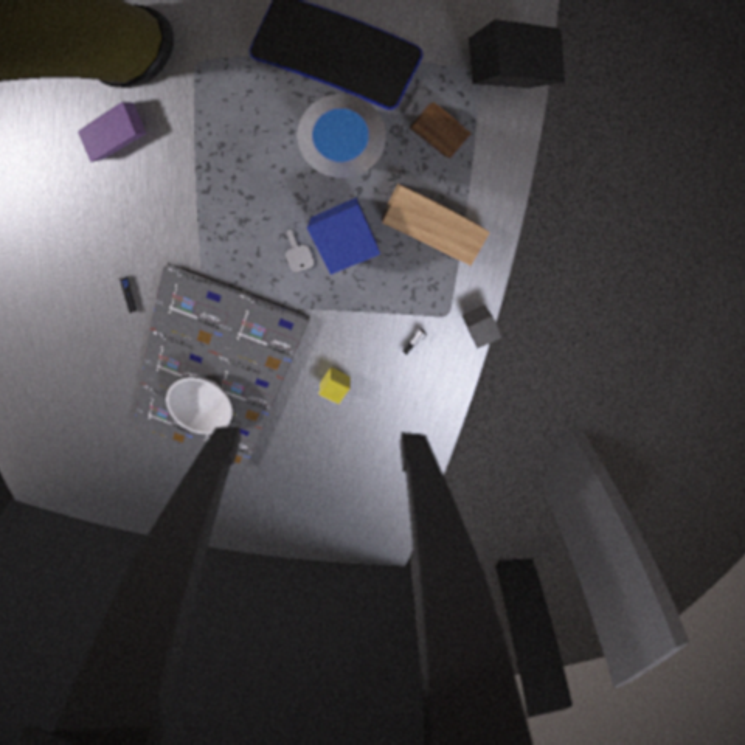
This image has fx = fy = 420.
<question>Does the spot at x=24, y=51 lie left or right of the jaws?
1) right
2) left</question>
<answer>2)</answer>
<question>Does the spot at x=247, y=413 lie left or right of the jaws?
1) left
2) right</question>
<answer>1)</answer>
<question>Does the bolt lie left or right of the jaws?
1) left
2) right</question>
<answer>2)</answer>
